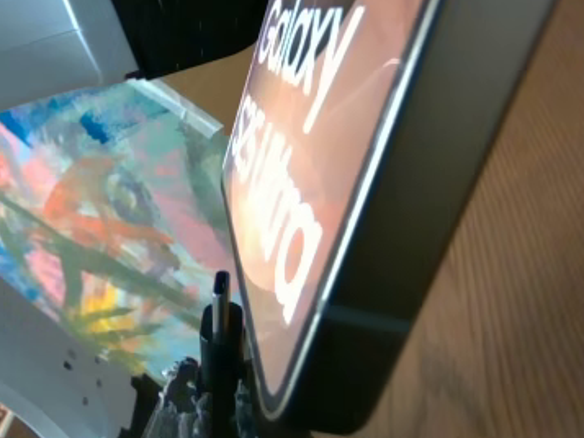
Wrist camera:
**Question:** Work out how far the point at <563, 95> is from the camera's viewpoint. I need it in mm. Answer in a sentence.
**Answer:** The point at <563, 95> lies at roughly 457 mm from the camera.

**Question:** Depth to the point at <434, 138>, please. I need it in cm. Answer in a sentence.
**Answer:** From the viewpoint of this photo, the point at <434, 138> is 3.9 cm away.

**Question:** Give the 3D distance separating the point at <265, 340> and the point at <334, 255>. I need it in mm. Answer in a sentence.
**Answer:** Going straight from the point at <265, 340> to the point at <334, 255> covers 17 mm.

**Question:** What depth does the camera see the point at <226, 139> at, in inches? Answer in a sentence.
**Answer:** Along the camera's viewing axis, the point at <226, 139> is 34.6 in out.

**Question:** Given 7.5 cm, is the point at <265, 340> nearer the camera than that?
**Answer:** yes

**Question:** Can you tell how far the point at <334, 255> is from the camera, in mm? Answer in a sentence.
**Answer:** From where the picture was taken, the point at <334, 255> is about 43 mm away.

